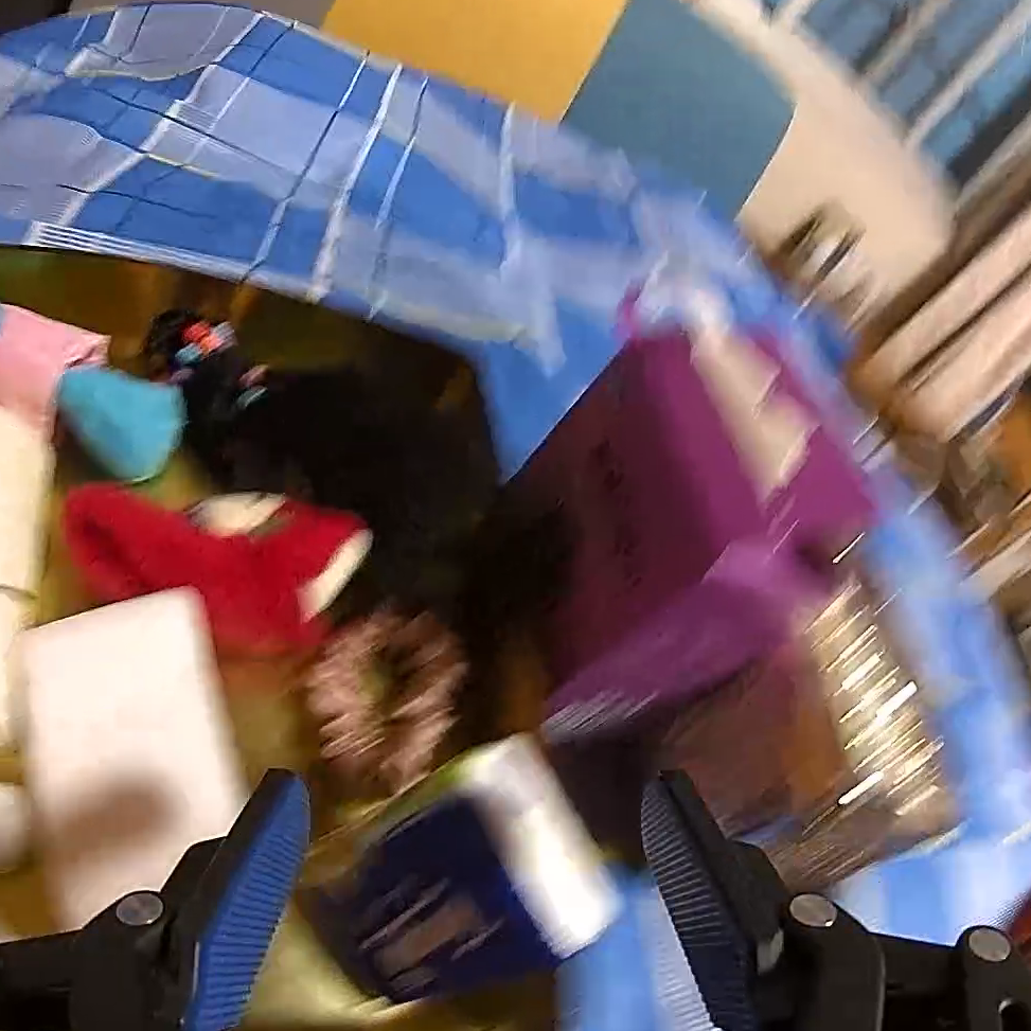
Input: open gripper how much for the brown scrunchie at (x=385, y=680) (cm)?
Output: about 4.9 cm
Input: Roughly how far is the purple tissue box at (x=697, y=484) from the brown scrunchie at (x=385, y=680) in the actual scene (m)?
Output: about 0.118 m
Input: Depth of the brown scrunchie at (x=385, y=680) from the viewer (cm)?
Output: about 21.6 cm
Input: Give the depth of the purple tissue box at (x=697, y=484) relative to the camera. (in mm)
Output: about 163 mm
